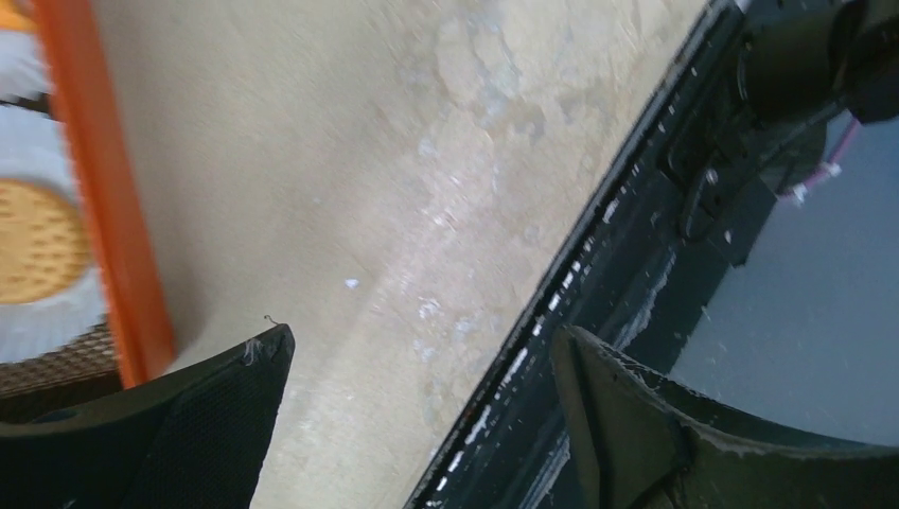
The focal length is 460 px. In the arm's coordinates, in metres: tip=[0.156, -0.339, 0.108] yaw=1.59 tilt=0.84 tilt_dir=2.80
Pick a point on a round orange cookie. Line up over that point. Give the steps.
Round orange cookie: pixel (45, 251)
Spot straight below the gripper: (371, 295)
Error right in the picture ≈ -0.128 m
Error up in the picture ≈ 0.025 m
Picture right, in the arm's axes = (cos(yaw), sin(yaw)) = (cos(1.59), sin(1.59)) = (-0.019, 1.000)
Picture up, in the arm's axes = (-sin(yaw), cos(yaw)) = (-1.000, -0.019)
Move = error right × picture right + error up × picture up = -0.128 × (-0.019, 1.000) + 0.025 × (-1.000, -0.019) = (-0.023, -0.128) m
New position = tip + move = (0.156, -0.339) + (-0.023, -0.128) = (0.133, -0.467) m
Distance to move = √((-0.023)² + (-0.128)²) = 0.130 m
Lined up to begin with (within 0.02 m)? 0.130 ≥ 0.02, so no
